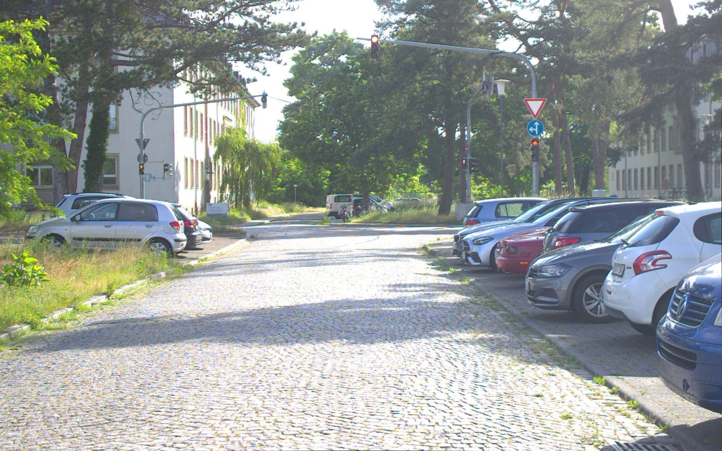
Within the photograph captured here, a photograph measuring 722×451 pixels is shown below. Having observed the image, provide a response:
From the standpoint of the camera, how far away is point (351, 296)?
19.6 meters

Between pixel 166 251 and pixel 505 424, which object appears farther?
pixel 166 251

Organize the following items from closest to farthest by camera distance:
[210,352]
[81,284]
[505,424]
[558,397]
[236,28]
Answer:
[505,424], [558,397], [210,352], [81,284], [236,28]

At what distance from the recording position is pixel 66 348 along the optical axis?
13.5 meters

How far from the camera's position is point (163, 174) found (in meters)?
79.5

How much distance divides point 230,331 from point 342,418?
5.83m

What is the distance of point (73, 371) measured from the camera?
37.7ft

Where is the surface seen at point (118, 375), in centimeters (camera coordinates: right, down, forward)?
(-206, 132, 1107)

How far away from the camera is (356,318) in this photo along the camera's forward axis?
52.5ft

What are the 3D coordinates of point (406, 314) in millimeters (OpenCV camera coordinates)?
(617, 1212, 16725)

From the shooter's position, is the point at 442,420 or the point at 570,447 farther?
the point at 442,420

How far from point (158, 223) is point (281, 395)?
2114 centimetres

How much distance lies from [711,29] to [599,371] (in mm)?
21362

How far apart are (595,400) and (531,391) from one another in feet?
1.71

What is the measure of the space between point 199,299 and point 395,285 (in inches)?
159

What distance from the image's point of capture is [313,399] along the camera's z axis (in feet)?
31.6

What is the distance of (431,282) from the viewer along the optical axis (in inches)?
915

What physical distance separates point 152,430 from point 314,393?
1849mm

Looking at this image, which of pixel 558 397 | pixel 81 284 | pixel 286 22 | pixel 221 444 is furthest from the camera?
pixel 286 22

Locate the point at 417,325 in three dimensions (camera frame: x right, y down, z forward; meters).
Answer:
(0.71, 1.24, 15.40)

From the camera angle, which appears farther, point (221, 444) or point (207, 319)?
point (207, 319)

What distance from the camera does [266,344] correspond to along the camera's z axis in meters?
13.3

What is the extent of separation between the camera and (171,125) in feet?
261
